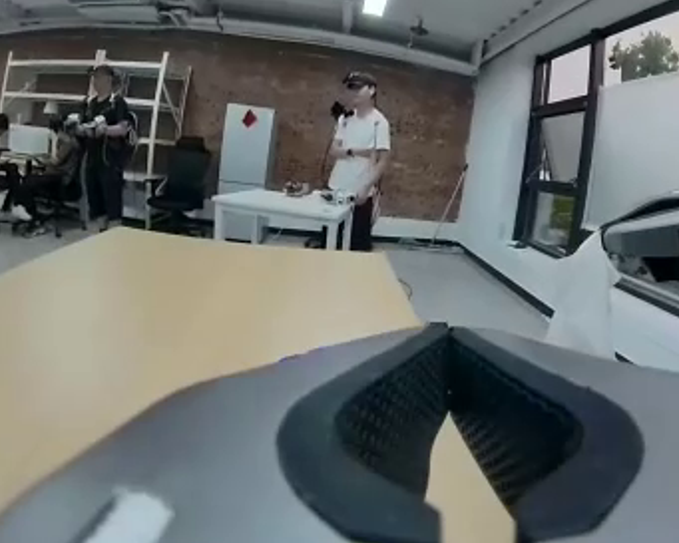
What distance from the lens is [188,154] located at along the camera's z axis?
339.3cm

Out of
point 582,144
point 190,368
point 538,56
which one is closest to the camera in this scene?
point 190,368

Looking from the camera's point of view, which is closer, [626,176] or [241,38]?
[626,176]

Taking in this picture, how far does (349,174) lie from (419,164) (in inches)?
82.51

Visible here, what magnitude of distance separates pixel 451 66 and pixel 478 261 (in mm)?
2689

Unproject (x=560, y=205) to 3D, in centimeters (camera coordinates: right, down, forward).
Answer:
(222.8, -57.4, 245.9)

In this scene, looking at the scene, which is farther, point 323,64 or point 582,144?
point 323,64

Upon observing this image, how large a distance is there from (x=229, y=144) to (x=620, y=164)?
12.810 feet

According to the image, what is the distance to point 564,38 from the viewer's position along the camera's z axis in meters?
1.774

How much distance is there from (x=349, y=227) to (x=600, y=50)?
2732 millimetres

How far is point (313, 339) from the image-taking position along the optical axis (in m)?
0.636

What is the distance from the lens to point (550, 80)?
230.1 centimetres

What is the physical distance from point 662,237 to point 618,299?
2143 millimetres

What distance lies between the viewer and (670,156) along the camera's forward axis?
3.555ft

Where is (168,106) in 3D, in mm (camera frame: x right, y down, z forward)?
(-2304, -1879, 3438)

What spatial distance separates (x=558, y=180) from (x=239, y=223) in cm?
364.2

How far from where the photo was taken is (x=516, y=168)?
2824 mm

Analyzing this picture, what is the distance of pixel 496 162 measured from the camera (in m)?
2.994

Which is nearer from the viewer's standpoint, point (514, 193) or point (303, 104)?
point (514, 193)

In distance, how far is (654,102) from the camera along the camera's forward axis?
108.9cm

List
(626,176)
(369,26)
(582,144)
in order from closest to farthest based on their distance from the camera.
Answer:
(626,176), (582,144), (369,26)

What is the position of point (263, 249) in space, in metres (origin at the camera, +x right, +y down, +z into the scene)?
(-0.268, -0.071, 1.115)

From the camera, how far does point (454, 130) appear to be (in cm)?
371.5
